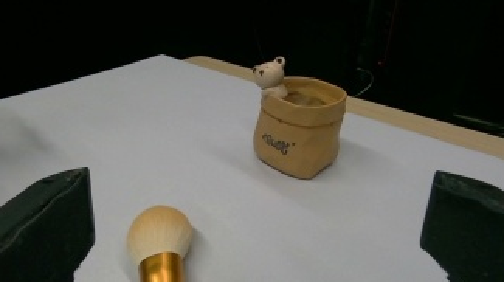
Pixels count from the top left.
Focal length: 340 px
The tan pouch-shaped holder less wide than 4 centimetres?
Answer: no
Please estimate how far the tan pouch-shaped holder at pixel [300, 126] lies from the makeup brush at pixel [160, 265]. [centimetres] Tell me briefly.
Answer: Roughly 16.4 centimetres.
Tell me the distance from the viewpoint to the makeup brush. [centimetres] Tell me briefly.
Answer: 21.4 centimetres or so.
